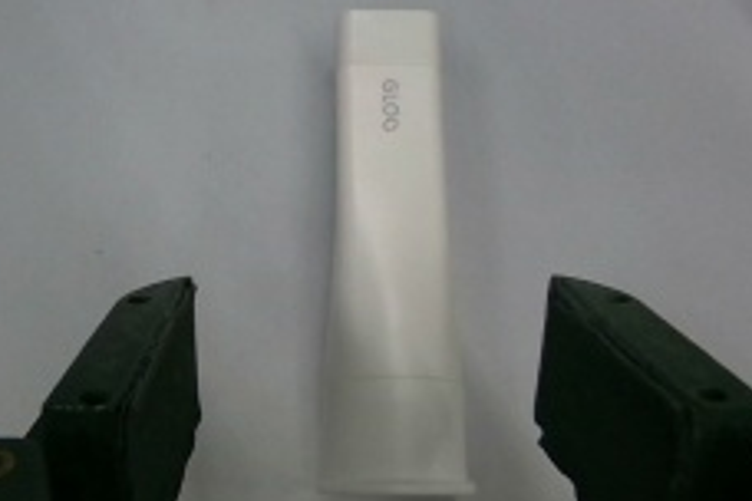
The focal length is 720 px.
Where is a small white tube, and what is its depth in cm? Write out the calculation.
Position in the image: (394, 255)
Edges: (397, 11), (397, 492)
Span in the image = 492 - 11 = 481 px
Physical span: about 8.6 cm
Depth = focal length * physical span / span in the image = 720 * 8.6 / 481 = 12.9 cm
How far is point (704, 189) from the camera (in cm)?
14.7
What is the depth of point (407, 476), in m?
0.111
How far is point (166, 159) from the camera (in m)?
0.149
